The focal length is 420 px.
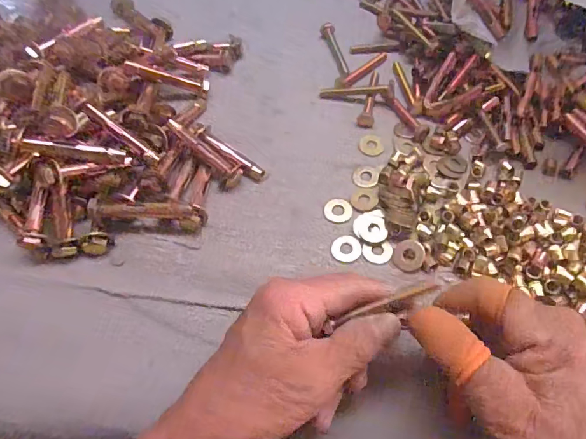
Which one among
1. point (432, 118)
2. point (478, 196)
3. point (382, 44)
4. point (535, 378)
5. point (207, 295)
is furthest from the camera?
point (382, 44)

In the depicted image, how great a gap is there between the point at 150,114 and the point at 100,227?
91mm

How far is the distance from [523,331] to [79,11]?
0.435 metres

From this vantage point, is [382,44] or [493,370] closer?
[493,370]

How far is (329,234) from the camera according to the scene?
29.7cm

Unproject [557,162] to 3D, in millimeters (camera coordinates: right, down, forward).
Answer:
(208, -44, 310)

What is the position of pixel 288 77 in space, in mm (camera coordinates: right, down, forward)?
(-3, -127, 378)

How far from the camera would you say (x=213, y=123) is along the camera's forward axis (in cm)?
34.2

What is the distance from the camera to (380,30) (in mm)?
392

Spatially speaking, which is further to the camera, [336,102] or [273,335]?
[336,102]

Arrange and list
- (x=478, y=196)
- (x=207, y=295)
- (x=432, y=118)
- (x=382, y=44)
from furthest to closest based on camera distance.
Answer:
(x=382, y=44)
(x=432, y=118)
(x=478, y=196)
(x=207, y=295)

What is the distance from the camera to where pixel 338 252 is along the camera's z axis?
11.36 inches

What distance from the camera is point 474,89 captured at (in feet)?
1.096

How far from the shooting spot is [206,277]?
27.7cm

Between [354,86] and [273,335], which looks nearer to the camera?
[273,335]

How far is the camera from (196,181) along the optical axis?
313mm

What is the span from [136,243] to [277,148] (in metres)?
0.124

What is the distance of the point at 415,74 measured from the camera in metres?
0.359

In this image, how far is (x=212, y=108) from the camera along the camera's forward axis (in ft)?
1.155

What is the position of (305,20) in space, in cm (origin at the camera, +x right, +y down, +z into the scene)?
(1.3, -19.5, 41.1)

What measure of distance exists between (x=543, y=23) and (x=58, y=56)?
40.0cm

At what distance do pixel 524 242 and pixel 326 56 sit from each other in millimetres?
238

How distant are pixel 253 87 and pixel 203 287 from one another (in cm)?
18.8
